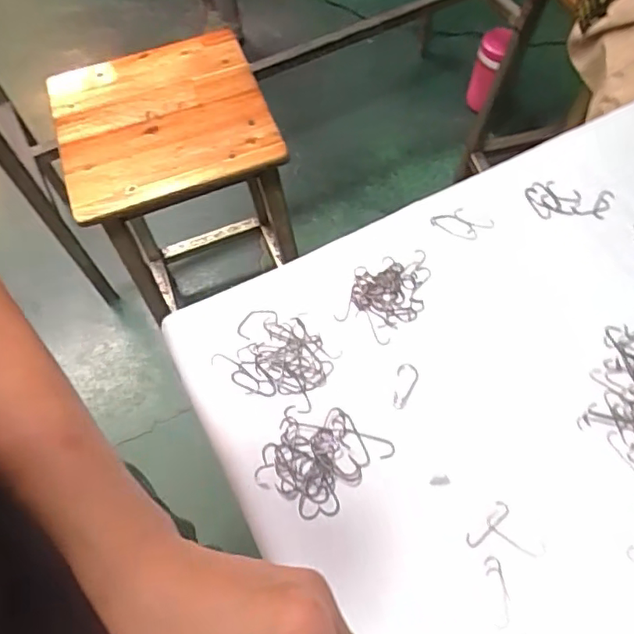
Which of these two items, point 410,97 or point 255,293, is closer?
point 255,293

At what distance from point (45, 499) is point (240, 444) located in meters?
0.203

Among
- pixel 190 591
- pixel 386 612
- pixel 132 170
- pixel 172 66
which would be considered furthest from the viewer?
pixel 172 66

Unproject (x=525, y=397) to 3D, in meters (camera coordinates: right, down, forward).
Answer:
(0.163, 0.062, 0.428)

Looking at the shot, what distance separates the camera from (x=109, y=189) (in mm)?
746

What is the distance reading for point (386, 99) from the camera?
165.8 cm

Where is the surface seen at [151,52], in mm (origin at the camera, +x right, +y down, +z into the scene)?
(-261, -418, 869)

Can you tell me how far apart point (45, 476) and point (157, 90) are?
735mm

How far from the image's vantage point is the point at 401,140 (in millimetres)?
1617

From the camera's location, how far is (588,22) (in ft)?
3.086

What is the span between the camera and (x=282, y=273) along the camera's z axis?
0.488 metres

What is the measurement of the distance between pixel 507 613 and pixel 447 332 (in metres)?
0.205

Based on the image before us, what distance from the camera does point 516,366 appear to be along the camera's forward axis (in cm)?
43.9

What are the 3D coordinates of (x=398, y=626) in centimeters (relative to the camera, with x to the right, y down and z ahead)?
(5.4, 20.4, 36.3)

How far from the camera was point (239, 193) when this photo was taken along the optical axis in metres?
1.471

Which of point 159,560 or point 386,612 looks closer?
point 159,560

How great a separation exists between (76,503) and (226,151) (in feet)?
2.056

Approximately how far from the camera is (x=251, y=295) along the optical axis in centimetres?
47.4

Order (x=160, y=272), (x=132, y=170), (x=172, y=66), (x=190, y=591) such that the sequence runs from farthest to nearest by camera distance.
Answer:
1. (x=160, y=272)
2. (x=172, y=66)
3. (x=132, y=170)
4. (x=190, y=591)

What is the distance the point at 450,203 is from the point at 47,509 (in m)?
0.414

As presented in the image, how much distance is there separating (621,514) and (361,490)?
0.605 feet

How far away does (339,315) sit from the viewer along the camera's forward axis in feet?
1.523

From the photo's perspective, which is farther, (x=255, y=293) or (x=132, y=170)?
(x=132, y=170)
